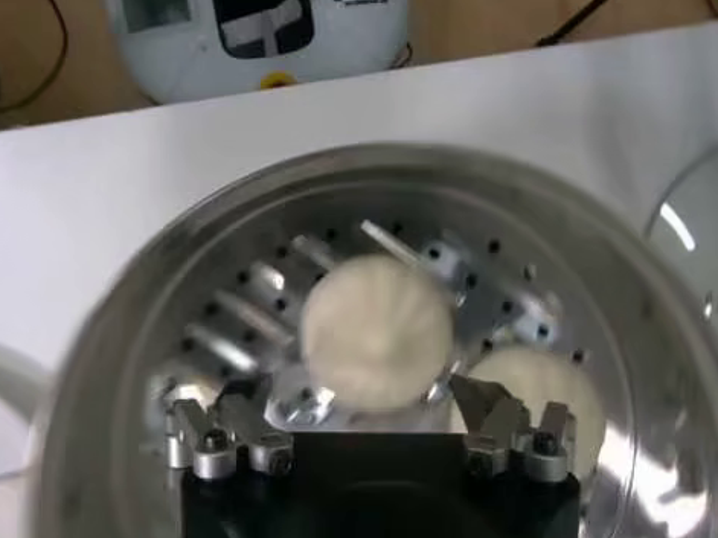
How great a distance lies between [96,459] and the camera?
0.217m

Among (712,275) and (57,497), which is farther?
(712,275)

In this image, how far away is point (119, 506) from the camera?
9.14 inches

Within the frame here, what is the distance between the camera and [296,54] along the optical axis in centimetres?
89.6

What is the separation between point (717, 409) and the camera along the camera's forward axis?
0.224 meters

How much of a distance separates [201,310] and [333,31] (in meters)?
0.800

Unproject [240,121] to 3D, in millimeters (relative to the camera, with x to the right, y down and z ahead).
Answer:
(-97, -120, 401)

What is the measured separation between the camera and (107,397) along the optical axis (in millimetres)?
222

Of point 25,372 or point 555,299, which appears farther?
point 25,372

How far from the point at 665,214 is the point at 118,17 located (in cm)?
92.6

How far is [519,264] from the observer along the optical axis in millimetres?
267

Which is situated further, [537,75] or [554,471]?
[537,75]

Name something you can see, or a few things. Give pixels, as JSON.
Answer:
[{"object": "freed baozi", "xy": [378, 329]}]

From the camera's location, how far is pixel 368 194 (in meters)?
0.255

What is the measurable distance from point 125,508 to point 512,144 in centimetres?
38.3

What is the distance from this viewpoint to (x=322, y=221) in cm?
25.4

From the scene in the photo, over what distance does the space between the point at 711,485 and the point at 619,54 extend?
358mm

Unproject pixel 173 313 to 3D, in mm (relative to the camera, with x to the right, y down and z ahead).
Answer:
(-92, 22, 244)
